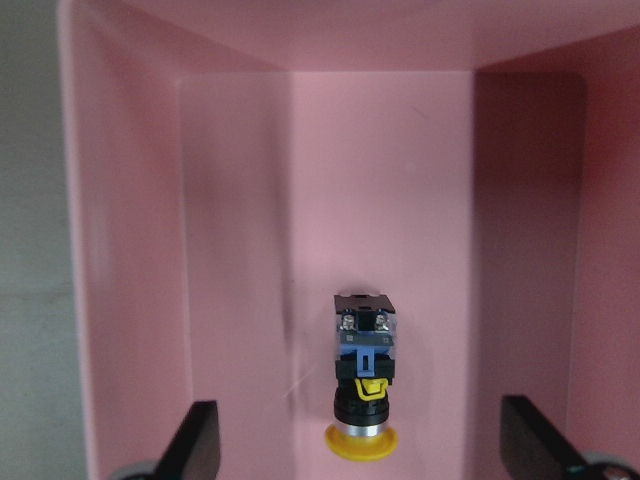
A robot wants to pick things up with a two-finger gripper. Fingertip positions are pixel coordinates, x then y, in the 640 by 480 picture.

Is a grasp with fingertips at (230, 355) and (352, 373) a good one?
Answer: No

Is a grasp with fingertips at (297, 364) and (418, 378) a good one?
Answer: Yes

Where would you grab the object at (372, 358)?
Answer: [[312, 366], [405, 366]]

